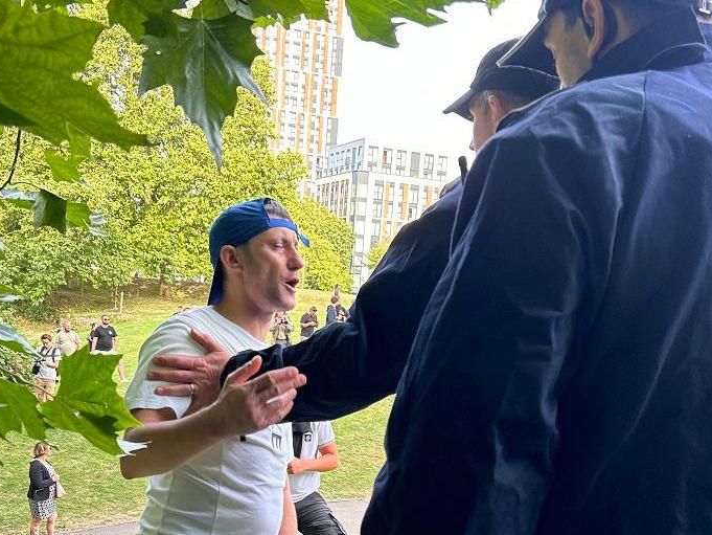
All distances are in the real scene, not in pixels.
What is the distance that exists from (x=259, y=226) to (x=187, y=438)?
1.72 feet

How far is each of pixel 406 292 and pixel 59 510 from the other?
654 cm

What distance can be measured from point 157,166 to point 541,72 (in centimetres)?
967

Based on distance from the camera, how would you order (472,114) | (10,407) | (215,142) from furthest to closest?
(472,114), (215,142), (10,407)

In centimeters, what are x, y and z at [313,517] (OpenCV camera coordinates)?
(-16, 95, 308)

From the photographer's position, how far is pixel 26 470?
7.54 meters

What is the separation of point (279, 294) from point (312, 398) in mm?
531

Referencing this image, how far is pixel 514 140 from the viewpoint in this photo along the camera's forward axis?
0.54m

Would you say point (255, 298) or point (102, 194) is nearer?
point (255, 298)

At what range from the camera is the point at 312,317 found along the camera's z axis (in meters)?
9.07

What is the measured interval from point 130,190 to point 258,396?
9645mm

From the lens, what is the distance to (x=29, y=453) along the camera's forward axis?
787 cm

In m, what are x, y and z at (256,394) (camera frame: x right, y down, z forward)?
(-0.13, 0.16, 1.02)

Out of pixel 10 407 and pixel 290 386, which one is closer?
pixel 10 407

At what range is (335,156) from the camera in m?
15.0

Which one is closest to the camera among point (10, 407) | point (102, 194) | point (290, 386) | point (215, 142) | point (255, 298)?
point (10, 407)

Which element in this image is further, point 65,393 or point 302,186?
point 302,186

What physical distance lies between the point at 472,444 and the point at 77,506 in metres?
6.84

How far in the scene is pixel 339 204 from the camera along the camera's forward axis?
16.4 m

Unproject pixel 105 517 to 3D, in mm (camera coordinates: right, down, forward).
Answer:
(-1991, 1983, 6423)

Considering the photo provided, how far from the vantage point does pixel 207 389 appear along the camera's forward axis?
1.21 m

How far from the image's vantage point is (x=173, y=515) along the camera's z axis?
130 cm

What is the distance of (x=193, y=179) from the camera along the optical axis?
34.2ft
